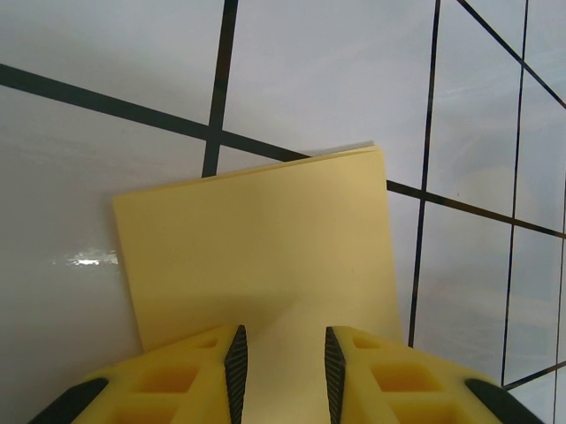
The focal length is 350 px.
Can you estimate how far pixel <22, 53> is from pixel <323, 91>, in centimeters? 8.0 centimeters
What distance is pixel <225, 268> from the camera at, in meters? 0.094 meters
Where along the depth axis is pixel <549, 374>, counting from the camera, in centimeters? 25.4 centimeters
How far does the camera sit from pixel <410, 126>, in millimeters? 145 millimeters
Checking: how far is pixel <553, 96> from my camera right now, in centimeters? 25.2 centimeters
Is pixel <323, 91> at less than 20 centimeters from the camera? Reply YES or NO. YES
